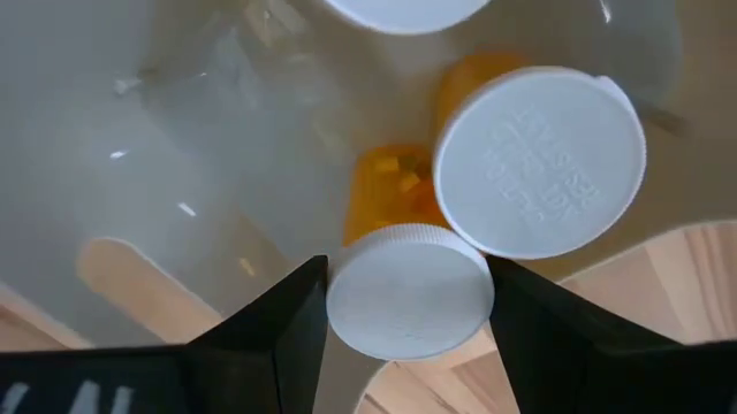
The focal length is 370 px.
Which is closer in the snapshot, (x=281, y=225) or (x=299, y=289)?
(x=299, y=289)

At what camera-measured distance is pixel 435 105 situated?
0.462 feet

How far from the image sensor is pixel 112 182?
17.0 cm

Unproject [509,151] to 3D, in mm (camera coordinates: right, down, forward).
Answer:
(30, -12, 82)

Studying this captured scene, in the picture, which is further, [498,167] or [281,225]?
[281,225]

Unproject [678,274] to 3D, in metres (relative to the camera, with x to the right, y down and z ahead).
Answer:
(0.148, 0.034, 0.179)

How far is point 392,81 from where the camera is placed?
139 mm

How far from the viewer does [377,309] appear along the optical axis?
0.093 meters

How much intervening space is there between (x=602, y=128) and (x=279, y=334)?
7.6 cm

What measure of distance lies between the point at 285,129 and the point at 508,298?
4.24 inches

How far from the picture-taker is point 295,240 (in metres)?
0.180

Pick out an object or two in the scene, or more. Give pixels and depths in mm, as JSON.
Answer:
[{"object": "bigger bottle", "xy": [538, 161], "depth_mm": 82}, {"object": "small white-capped bottle", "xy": [410, 305], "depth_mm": 93}]

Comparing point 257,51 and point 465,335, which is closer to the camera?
point 465,335

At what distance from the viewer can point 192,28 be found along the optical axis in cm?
13.5

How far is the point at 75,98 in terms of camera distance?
0.151 meters

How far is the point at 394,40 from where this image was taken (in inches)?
5.21

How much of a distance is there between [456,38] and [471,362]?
177 millimetres
